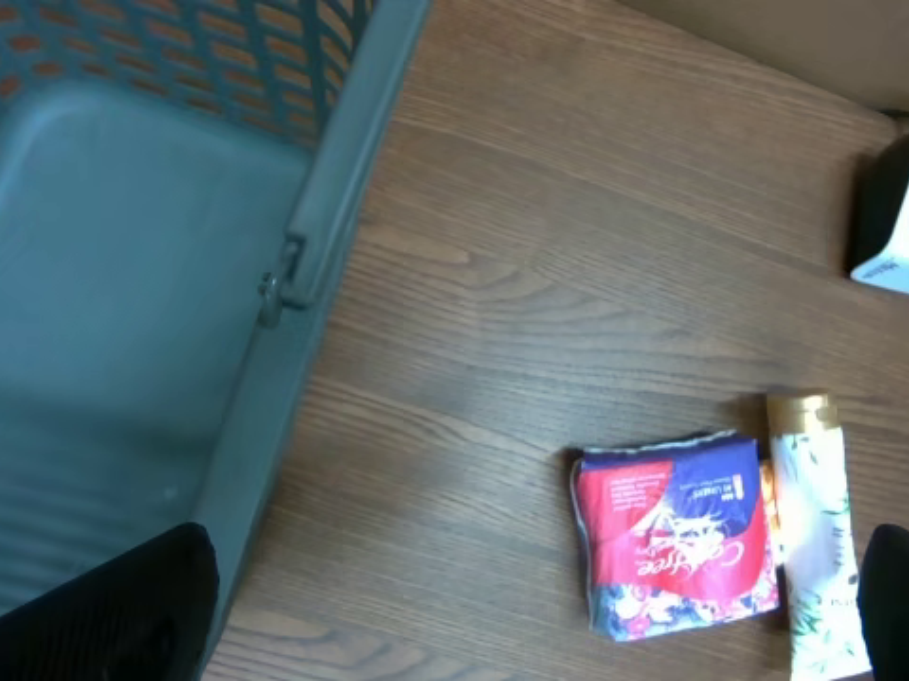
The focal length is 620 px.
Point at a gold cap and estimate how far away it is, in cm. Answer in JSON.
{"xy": [800, 409], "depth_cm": 44.2}
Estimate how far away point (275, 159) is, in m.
0.42
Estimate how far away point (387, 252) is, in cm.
45.8
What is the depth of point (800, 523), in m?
0.44
